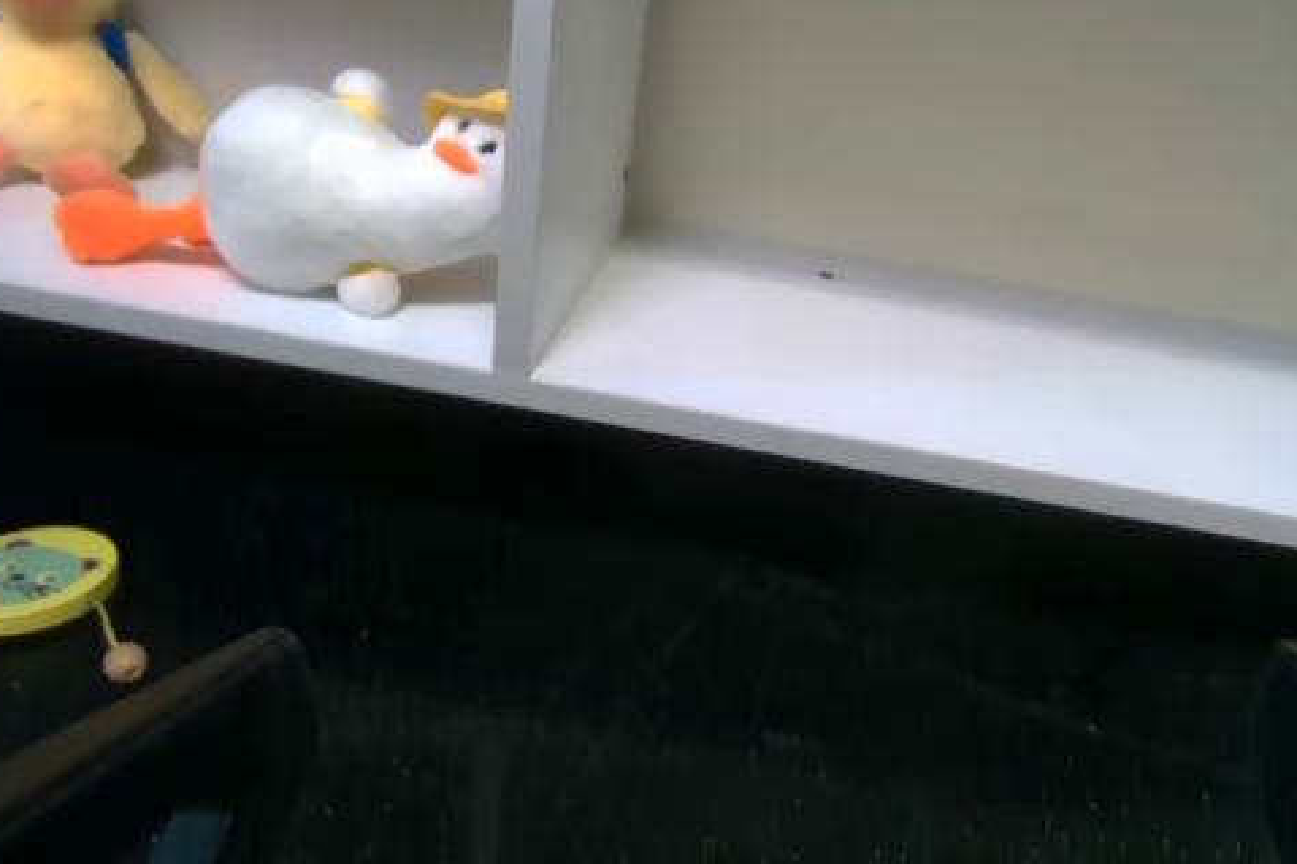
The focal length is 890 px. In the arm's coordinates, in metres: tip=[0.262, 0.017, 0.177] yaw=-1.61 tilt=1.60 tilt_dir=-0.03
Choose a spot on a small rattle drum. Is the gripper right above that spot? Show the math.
Small rattle drum: pixel (9, 578)
Spot straight below the gripper: below the picture
Gap right in the picture ≈ -0.225 m
Gap up in the picture ≈ 0.150 m
Picture right, in the arm's axes = (cos(yaw), sin(yaw)) = (cos(-1.61), sin(-1.61)) = (-0.039, -0.999)
Picture up, in the arm's axes = (-sin(yaw), cos(yaw)) = (0.999, -0.039)
Move = gap right × picture right + gap up × picture up = -0.225 × (-0.039, -0.999) + 0.150 × (0.999, -0.039) = (0.159, 0.219) m
Goal = tip + move = (0.262, 0.017) + (0.159, 0.219) = (0.421, 0.236) m
Distance to move = √(0.159² + 0.219²) = 0.271 m
Lined up (within 0.02 m)? 0.271 ≥ 0.02, so no
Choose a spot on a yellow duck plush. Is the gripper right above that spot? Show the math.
Yellow duck plush: pixel (9, 39)
Spot straight below the gripper: below the picture
Gap right in the picture ≈ -0.317 m
Gap up in the picture ≈ 0.317 m
Picture right, in the arm's axes = (cos(yaw), sin(yaw)) = (cos(-1.61), sin(-1.61)) = (-0.039, -0.999)
Picture up, in the arm's axes = (-sin(yaw), cos(yaw)) = (0.999, -0.039)
Move = gap right × picture right + gap up × picture up = -0.317 × (-0.039, -0.999) + 0.317 × (0.999, -0.039) = (0.329, 0.304) m
Goal = tip + move = (0.262, 0.017) + (0.329, 0.304) = (0.591, 0.321) m
Distance to move = √(0.329² + 0.304²) = 0.448 m
Lined up (within 0.02 m)? 0.448 ≥ 0.02, so no
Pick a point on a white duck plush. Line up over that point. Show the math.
White duck plush: pixel (350, 188)
Spot straight below the gripper: below the picture
Gap right in the picture ≈ -0.139 m
Gap up in the picture ≈ 0.232 m
Picture right, in the arm's axes = (cos(yaw), sin(yaw)) = (cos(-1.61), sin(-1.61)) = (-0.039, -0.999)
Picture up, in the arm's axes = (-sin(yaw), cos(yaw)) = (0.999, -0.039)
Move = gap right × picture right + gap up × picture up = -0.139 × (-0.039, -0.999) + 0.232 × (0.999, -0.039) = (0.237, 0.130) m
Goal = tip + move = (0.262, 0.017) + (0.237, 0.130) = (0.499, 0.147) m
Distance to move = √(0.237² + 0.130²) = 0.270 m
Lined up to begin with (within 0.02 m)? 0.270 ≥ 0.02, so no
